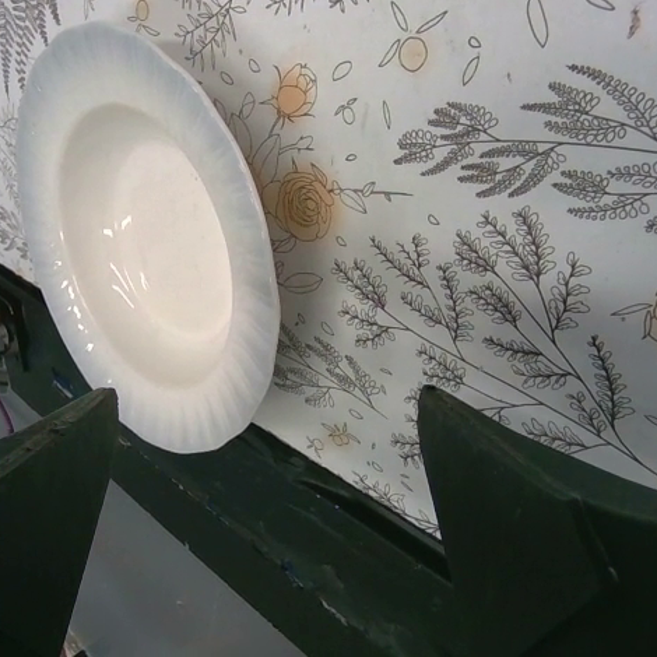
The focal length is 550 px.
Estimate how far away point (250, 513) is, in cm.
30.5
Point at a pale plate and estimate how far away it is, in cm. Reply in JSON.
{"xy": [143, 213], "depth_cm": 26.3}
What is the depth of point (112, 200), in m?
0.27
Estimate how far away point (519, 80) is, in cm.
14.2
